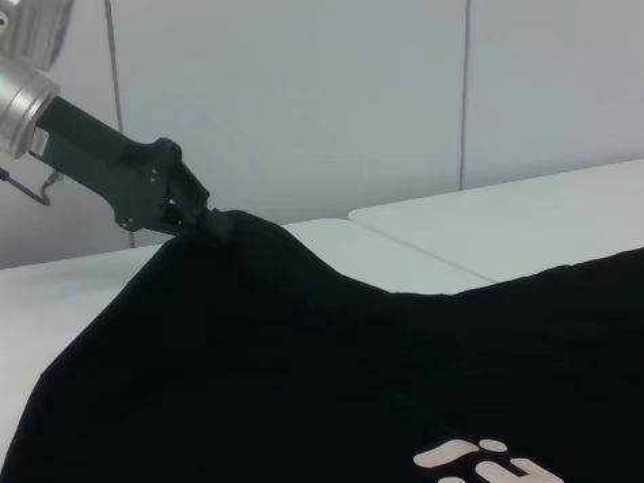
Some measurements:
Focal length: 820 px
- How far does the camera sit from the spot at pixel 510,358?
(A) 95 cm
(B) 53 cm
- B
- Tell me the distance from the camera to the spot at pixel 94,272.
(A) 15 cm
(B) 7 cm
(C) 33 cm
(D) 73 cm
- D
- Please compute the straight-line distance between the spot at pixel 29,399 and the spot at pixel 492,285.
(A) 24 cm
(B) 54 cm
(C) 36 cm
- C
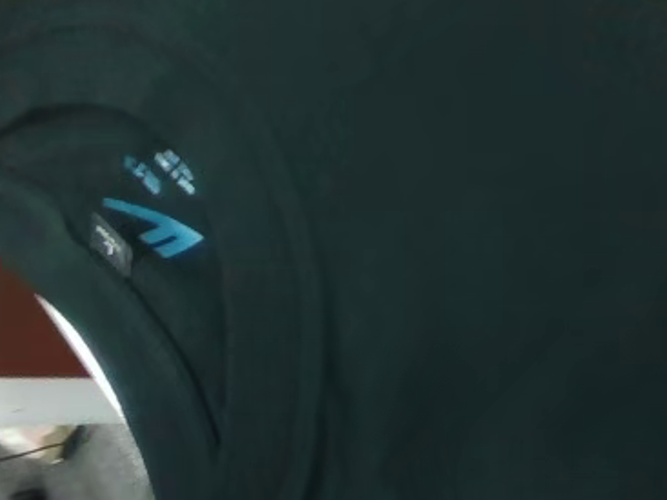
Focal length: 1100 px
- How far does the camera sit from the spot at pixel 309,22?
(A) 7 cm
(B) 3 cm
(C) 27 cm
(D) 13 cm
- C
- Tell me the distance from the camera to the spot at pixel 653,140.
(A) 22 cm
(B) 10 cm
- A
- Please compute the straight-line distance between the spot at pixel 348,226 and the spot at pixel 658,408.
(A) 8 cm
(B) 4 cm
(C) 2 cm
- A
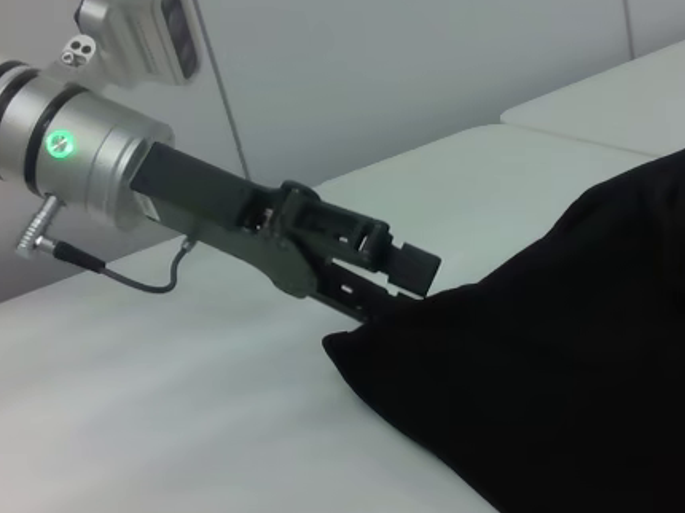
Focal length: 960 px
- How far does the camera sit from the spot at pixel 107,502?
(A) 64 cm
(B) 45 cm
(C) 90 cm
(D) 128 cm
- B
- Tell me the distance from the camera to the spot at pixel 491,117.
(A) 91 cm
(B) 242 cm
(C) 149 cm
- A
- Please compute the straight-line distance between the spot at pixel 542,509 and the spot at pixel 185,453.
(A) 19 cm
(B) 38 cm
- A
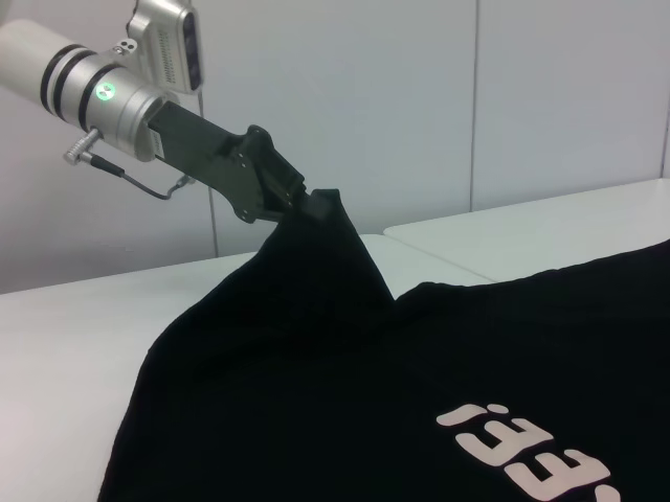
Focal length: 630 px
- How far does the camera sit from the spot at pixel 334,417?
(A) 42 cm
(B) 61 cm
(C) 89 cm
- A
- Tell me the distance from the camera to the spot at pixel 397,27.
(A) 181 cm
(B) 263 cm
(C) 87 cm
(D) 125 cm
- C
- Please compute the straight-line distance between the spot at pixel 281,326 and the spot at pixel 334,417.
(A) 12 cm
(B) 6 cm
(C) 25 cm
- A
